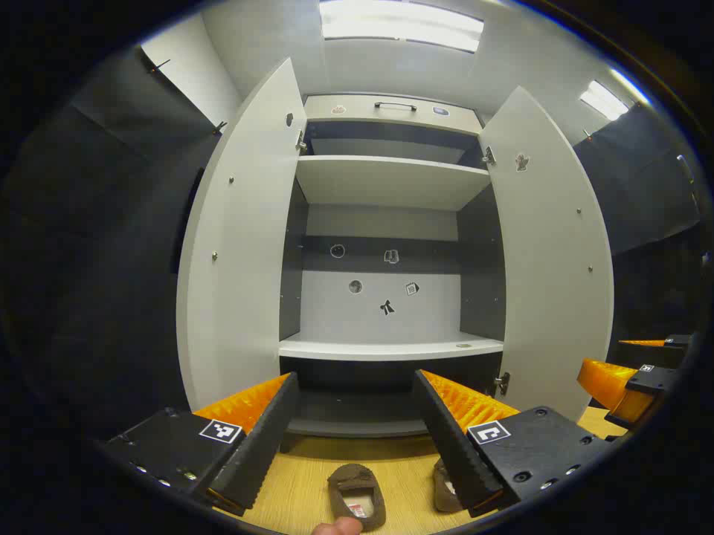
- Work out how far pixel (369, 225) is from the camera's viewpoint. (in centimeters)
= 71.9
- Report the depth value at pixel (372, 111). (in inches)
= 19.8
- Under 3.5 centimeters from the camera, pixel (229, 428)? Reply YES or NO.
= NO
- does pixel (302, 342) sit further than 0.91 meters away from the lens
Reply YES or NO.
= NO
